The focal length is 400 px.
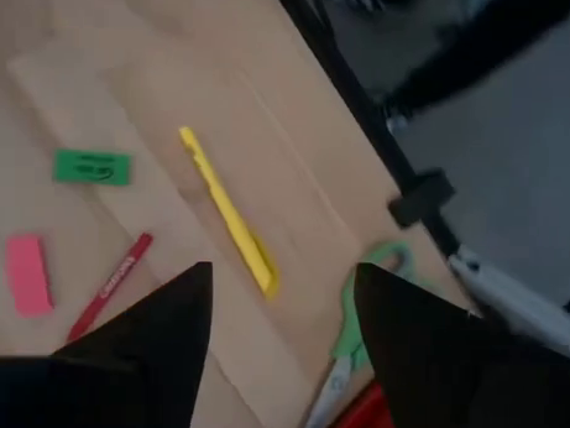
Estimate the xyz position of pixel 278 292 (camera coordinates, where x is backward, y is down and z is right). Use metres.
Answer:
(-0.298, 0.058, -0.005)

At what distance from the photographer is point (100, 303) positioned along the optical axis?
0.838 ft

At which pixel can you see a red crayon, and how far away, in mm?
(110, 286), 257 mm

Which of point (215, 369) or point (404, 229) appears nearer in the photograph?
point (215, 369)

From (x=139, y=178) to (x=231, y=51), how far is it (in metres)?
0.120

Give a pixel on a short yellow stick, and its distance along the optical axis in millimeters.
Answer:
[229,212], 282 millimeters

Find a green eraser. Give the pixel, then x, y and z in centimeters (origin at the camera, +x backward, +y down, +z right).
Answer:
[93, 168], at (-25.7, -3.0, -12.8)

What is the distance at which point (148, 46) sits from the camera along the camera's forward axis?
28.1 centimetres

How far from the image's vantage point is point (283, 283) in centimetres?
30.0

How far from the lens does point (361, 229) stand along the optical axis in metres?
0.325

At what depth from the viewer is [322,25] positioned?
32.7 cm

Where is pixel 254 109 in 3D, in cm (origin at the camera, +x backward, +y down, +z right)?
(-30.3, -7.9, -2.4)

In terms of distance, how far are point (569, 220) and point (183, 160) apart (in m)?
0.366

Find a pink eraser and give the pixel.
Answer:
[27,273]

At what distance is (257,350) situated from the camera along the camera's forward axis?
290 millimetres

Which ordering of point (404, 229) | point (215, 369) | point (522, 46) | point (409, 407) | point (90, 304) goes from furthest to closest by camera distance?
point (522, 46), point (404, 229), point (215, 369), point (90, 304), point (409, 407)

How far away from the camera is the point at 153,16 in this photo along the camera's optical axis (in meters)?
0.284

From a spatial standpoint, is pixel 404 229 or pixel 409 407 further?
pixel 404 229

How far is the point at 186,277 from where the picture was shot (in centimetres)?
9.2

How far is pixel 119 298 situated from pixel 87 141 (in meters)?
0.109

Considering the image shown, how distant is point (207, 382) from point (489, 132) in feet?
1.058
